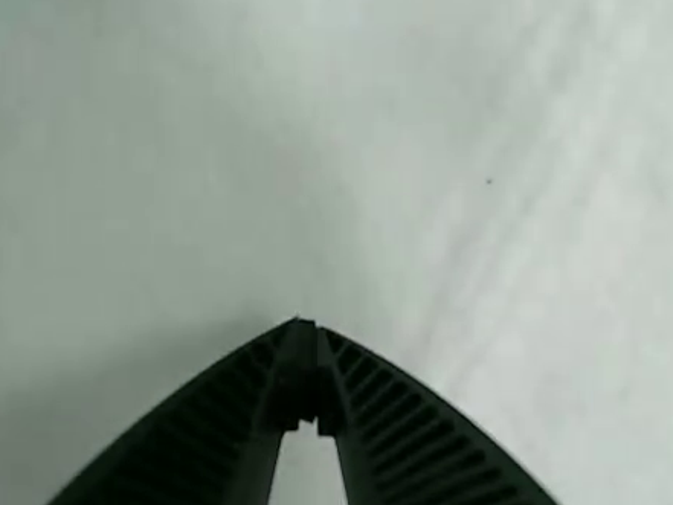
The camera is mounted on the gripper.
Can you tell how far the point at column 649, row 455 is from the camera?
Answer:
12.8 cm
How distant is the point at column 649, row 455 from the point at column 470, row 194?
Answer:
5.9 cm
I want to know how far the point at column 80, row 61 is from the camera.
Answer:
13.6 cm
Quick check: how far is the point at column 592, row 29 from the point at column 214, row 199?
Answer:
7.7 cm
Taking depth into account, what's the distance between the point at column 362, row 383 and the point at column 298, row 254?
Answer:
3.5 cm
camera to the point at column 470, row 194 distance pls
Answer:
12.8 cm
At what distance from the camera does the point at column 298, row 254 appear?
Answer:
13.4 cm
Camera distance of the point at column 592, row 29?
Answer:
12.2 cm
